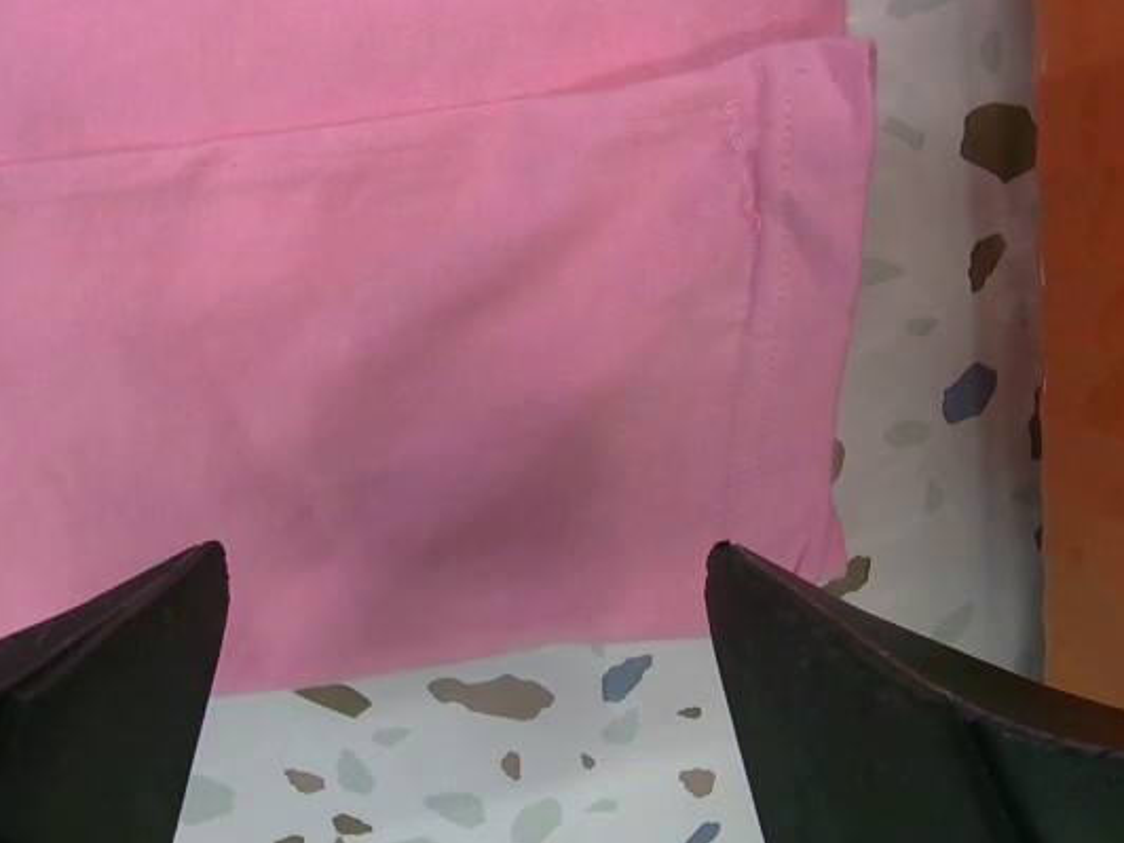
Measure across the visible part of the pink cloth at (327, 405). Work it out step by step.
Real size ≈ 12.1 cm
Endpoints: (293, 134), (362, 672)
Size in the image = √((362 − 293)² + (672 − 134)²) = 542 px
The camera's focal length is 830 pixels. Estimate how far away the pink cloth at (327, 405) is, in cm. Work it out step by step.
Distance = focal length × real size / size in the image = 830 × 12.1 / 542 = 18.5 cm
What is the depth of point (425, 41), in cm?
16.4
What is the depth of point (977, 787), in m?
0.070
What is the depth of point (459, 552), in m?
0.195
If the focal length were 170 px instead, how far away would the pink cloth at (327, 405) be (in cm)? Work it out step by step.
Distance = focal length × real size / size in the image = 170 × 12.1 / 542 = 3.8 cm
